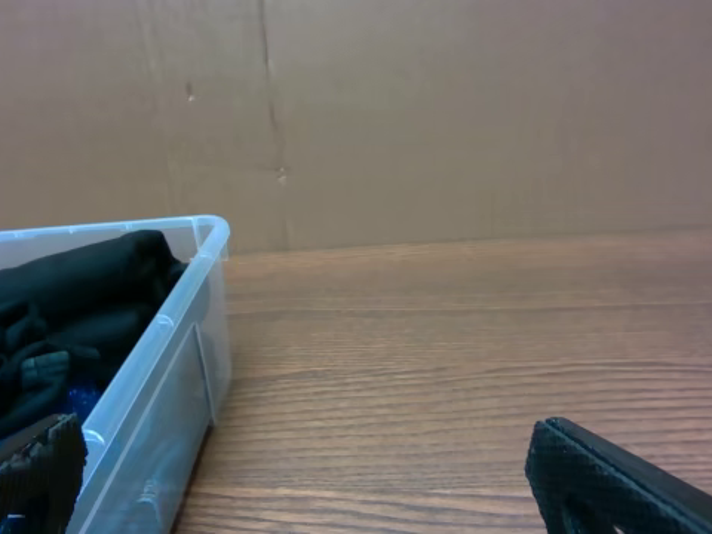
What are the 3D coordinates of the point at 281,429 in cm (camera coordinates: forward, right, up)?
(35.1, -5.6, -11.9)

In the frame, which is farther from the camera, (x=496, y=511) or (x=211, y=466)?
(x=211, y=466)

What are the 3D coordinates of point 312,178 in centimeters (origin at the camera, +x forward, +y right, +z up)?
(61.3, -5.7, 11.3)

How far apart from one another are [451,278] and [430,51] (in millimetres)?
257

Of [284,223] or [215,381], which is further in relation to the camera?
[284,223]

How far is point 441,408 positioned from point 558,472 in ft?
0.93

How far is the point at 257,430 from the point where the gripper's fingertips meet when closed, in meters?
0.28

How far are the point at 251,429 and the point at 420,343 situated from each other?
16.9cm

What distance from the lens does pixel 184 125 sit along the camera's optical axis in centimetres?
58.5

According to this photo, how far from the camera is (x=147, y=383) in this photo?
8.02 inches

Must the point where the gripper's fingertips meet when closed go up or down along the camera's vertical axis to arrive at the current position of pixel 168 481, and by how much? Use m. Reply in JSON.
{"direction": "down", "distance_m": 0.090}

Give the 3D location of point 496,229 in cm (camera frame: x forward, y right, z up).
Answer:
(63.7, 17.7, 4.9)

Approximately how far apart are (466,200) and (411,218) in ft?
0.23

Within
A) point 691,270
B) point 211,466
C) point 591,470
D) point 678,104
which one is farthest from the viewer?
point 678,104

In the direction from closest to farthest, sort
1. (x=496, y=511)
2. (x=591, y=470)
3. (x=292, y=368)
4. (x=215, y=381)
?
(x=591, y=470)
(x=496, y=511)
(x=215, y=381)
(x=292, y=368)

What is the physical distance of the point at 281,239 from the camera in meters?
0.65

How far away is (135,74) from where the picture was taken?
0.56 m

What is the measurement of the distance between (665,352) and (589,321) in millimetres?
62

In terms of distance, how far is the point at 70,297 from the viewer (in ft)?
0.89

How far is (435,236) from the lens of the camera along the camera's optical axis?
0.64 m

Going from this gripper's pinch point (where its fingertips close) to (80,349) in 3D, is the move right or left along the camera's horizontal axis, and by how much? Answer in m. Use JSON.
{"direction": "left", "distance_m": 0.136}

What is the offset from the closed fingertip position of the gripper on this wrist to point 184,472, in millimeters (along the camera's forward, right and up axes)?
(199, -98, -95)

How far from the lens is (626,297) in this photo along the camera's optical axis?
1.607ft

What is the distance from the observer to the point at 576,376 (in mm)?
390

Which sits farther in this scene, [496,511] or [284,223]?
[284,223]

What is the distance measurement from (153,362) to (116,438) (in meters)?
0.04

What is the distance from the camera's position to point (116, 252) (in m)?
0.30
